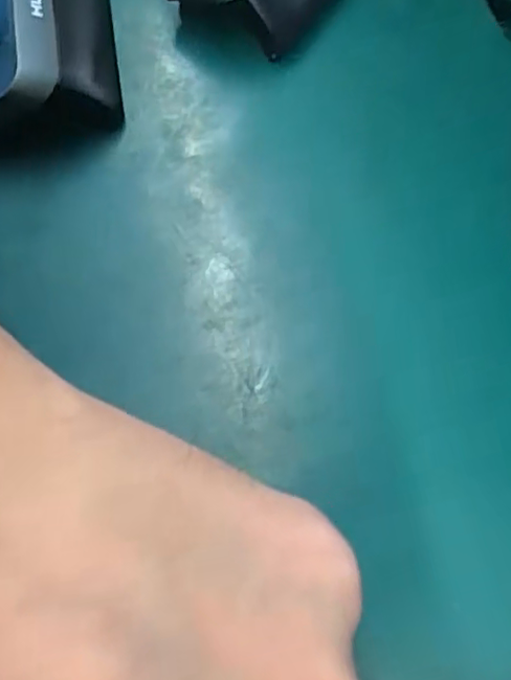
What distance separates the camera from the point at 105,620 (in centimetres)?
9.0

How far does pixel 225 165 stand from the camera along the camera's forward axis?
0.652ft

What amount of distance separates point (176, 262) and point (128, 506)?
4.06 inches

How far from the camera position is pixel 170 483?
10.4cm

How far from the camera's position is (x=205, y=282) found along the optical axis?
0.187 metres

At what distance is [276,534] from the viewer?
105 millimetres

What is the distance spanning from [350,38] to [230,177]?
73 mm

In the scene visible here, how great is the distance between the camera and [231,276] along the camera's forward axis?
0.616 feet

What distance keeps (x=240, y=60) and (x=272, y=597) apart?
0.167 m

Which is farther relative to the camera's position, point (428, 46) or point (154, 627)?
point (428, 46)

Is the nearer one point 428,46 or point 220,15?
point 220,15

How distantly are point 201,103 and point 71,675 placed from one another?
6.65 inches

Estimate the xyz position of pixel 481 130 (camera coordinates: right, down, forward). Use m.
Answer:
(0.081, -0.075, 0.216)

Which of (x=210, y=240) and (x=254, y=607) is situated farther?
(x=210, y=240)

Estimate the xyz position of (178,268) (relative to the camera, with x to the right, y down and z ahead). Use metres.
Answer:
(-0.023, -0.022, 0.189)

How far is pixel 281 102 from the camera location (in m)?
0.208

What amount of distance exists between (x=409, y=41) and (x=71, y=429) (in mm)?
191

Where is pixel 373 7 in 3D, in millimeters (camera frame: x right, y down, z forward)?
(43, -121, 218)

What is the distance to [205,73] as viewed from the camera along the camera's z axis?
205 mm

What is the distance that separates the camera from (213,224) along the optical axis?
193 millimetres

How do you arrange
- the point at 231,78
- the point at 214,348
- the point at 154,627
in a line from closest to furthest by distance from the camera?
1. the point at 154,627
2. the point at 214,348
3. the point at 231,78

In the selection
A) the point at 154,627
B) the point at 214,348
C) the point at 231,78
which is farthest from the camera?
the point at 231,78
